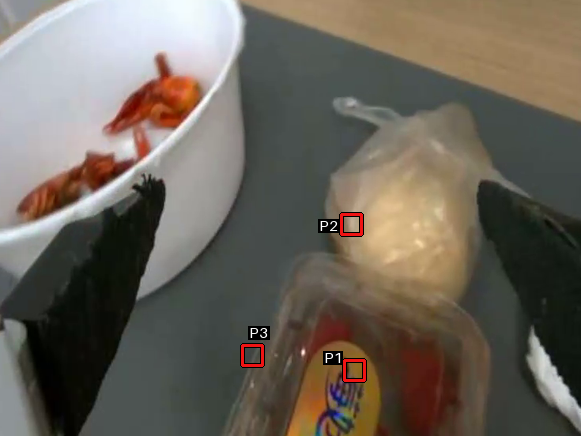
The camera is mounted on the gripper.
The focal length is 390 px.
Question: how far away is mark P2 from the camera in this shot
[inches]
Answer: 8.7

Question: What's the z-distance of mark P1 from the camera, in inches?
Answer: 7.4

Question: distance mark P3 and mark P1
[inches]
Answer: 2.8

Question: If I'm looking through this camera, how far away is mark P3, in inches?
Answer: 9.2

